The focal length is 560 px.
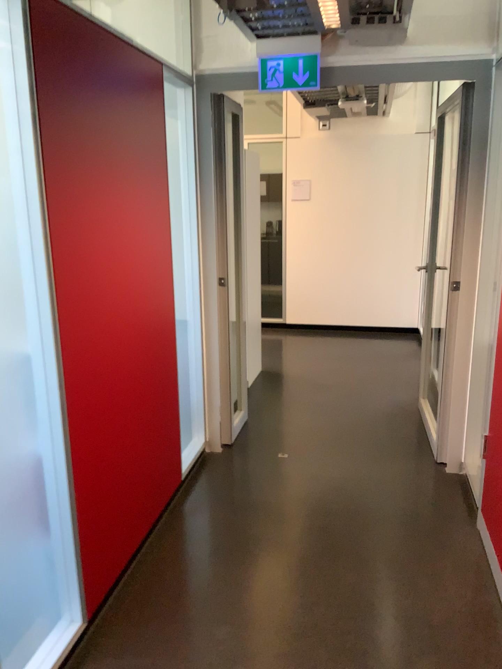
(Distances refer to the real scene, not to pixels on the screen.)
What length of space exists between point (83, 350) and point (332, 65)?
1941mm

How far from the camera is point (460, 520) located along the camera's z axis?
108 inches

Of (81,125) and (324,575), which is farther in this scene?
(324,575)

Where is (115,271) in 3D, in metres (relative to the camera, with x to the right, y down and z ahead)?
(-0.52, -0.22, 2.18)

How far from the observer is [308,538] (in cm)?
261

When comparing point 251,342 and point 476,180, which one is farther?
point 251,342

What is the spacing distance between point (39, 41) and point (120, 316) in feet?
3.30

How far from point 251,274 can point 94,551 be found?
9.54ft

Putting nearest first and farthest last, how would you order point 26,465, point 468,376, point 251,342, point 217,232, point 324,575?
point 26,465 < point 324,575 < point 468,376 < point 217,232 < point 251,342

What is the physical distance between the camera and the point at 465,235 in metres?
2.90

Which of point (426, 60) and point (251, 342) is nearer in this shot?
point (426, 60)

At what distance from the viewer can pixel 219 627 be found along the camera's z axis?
209 cm

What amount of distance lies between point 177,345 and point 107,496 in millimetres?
1316

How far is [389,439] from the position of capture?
3654 mm

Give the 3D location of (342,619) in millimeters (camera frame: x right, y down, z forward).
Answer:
(350, 1106, 2117)

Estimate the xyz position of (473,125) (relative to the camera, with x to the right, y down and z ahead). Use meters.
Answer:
(1.12, -1.01, 2.80)

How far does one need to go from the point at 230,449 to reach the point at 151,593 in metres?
1.34

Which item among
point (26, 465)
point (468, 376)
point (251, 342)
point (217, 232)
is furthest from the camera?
point (251, 342)

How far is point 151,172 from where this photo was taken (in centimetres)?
250

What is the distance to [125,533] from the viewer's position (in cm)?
232

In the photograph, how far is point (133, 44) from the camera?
252 centimetres

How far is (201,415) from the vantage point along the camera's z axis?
3461 millimetres

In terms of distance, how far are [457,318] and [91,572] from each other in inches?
85.7
